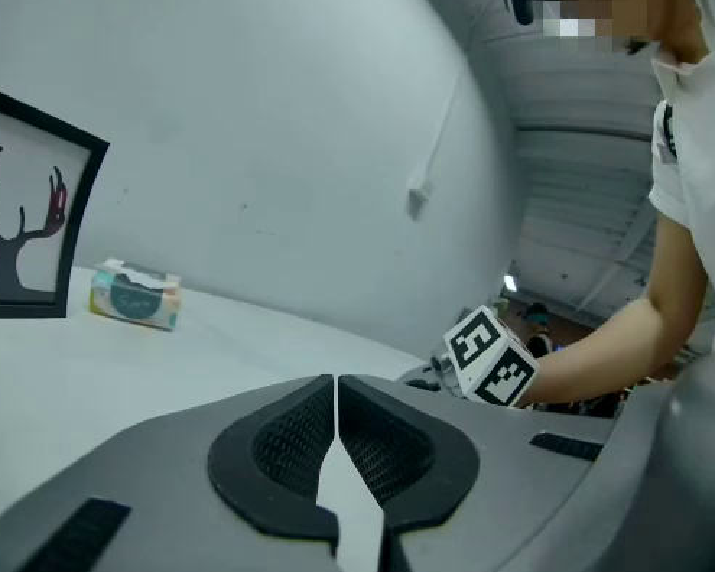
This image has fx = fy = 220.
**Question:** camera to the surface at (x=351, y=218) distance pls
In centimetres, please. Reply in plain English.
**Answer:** From the lens, the surface at (x=351, y=218) is about 64.2 centimeters away.

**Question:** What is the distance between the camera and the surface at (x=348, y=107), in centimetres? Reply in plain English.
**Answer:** From the viewpoint of this photo, the surface at (x=348, y=107) is 50.3 centimeters away.

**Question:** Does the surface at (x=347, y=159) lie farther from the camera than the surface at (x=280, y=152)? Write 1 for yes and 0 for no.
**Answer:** 1

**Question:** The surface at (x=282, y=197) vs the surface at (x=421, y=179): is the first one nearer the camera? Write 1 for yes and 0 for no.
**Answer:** 1

